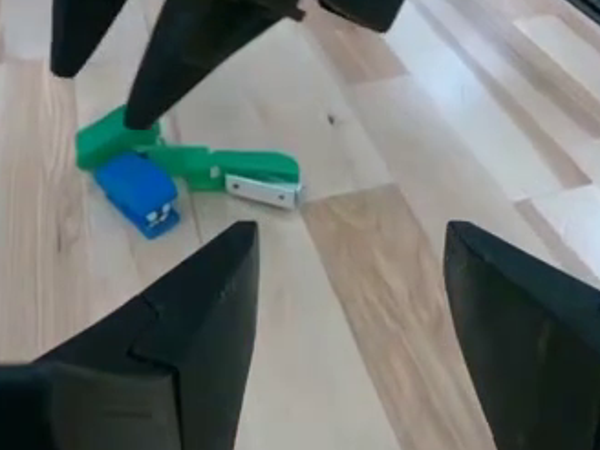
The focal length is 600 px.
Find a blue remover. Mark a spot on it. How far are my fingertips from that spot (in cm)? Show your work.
Where the fingertips would meet: pixel (357, 246), depth ≈ 11.0 cm
Blue remover: pixel (138, 191), depth ≈ 22.9 cm
Forward = object depth - fingertip depth = 22.9 - 11.0 = 11.9 cm
Right of the fingertips ≈ -7.3 cm
Down from the fingertips ≈ 0.0 cm
Straight-line distance = √(forward² + right² + down²) = √(11.9² + (-7.3)² + 0.0²) = 14.0 cm
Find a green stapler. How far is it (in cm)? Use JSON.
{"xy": [178, 160], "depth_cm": 25.1}
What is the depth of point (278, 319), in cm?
21.3
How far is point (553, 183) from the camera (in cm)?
26.7
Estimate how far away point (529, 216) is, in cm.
25.2
